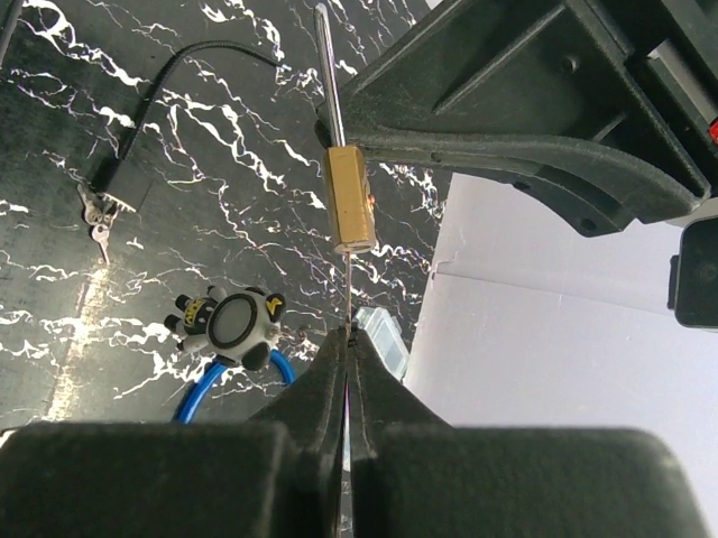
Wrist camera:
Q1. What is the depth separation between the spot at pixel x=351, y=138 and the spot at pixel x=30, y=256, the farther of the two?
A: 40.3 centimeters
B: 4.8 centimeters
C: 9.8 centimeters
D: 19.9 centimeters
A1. D: 19.9 centimeters

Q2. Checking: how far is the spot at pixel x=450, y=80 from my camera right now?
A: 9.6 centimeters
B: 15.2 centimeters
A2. B: 15.2 centimeters

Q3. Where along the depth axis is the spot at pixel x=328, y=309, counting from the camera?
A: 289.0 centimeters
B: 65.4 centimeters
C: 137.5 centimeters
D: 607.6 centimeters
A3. B: 65.4 centimeters

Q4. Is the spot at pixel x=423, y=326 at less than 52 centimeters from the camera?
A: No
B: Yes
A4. A: No

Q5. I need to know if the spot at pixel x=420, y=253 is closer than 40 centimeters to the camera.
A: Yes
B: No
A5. B: No

